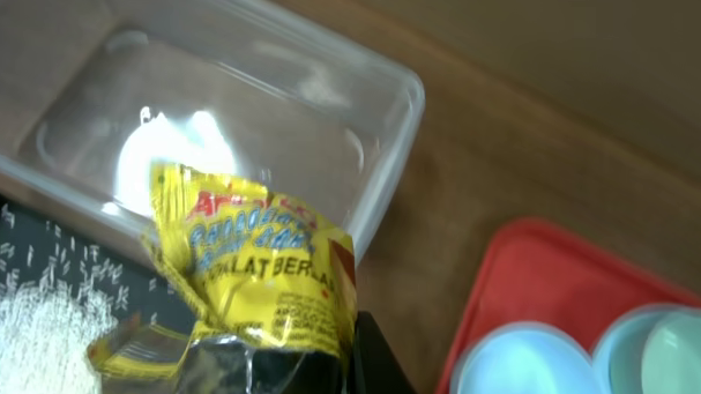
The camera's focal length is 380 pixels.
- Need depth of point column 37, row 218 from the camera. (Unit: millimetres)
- ~308 millimetres
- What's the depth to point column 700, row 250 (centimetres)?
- ~37.6 centimetres
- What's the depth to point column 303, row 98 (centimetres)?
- ~36.3 centimetres
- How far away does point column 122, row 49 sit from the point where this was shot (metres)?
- ~0.359 metres
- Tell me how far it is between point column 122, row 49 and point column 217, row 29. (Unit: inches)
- ~4.5 inches
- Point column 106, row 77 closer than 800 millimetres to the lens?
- Yes
